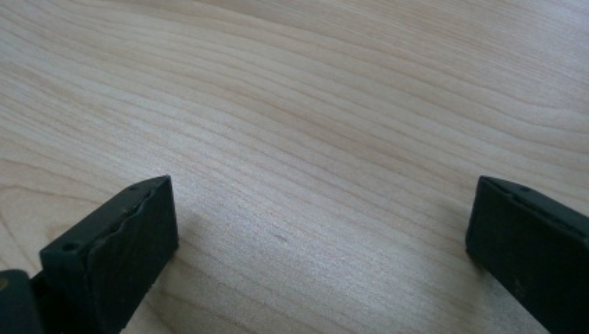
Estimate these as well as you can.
Which one is more distant from the lens: point (x=163, y=110) or point (x=177, y=228)?
=> point (x=163, y=110)
What is the depth value of point (x=428, y=74)? Round it.
=> approx. 0.12 m
Now determine: point (x=446, y=294) or point (x=52, y=32), which is farther from the camera?
=> point (x=52, y=32)
